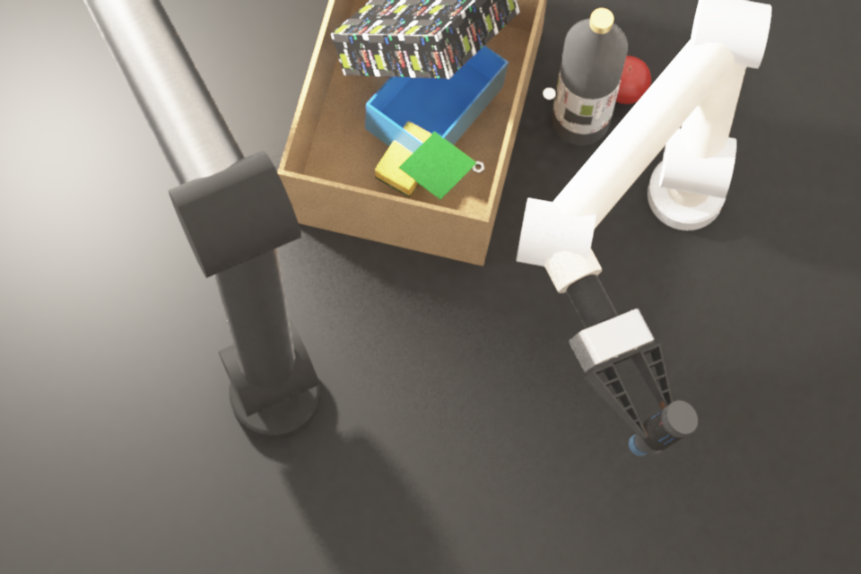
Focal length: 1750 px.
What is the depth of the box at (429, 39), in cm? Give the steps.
Physical size ≈ 22.1 cm
Endpoints: (333, 39), (490, 39)
Size in the image = 490 − 333 = 157 px
Depth = focal length × physical size / size in the image = 1750 × 22.1 / 157 = 246.3 cm
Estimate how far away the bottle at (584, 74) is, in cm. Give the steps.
Physical size ≈ 8.4 cm
Endpoints: (560, 70), (619, 82)
Size in the image = √((619 − 560)² + (82 − 70)²) = 60 px
Depth = focal length × physical size / size in the image = 1750 × 8.4 / 60 = 245.0 cm
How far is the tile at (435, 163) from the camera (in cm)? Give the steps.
Physical size ≈ 7.8 cm
Endpoints: (418, 147), (456, 183)
Size in the image = √((456 − 418)² + (183 − 147)²) = 52 px
Depth = focal length × physical size / size in the image = 1750 × 7.8 / 52 = 262.5 cm
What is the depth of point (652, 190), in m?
2.57
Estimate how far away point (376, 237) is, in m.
2.56
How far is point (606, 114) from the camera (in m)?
2.55
